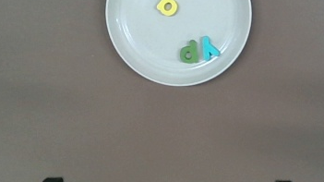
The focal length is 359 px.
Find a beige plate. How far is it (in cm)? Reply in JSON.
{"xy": [148, 38], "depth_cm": 51.3}
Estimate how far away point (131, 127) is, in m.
0.55
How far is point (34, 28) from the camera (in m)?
0.52
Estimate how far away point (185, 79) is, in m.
0.51
